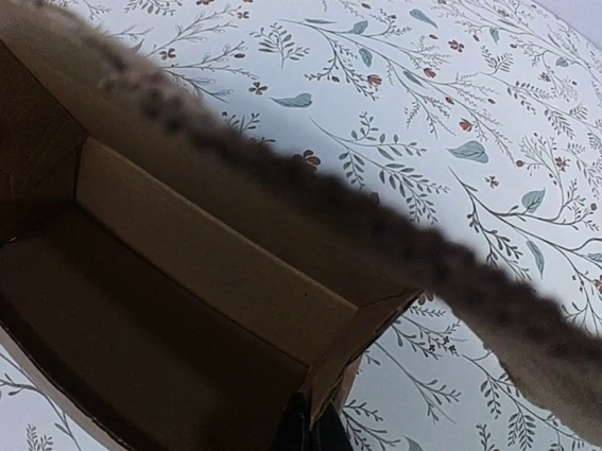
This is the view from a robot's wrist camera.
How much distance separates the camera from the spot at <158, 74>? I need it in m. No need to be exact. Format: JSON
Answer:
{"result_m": 0.24}
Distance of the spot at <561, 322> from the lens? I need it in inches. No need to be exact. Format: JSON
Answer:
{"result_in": 8}
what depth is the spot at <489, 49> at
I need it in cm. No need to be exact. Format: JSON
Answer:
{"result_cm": 29}
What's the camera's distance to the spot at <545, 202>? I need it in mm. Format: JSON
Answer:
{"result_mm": 231}
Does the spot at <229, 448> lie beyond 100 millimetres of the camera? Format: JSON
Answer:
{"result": true}
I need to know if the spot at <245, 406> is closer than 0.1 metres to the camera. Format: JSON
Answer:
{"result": false}
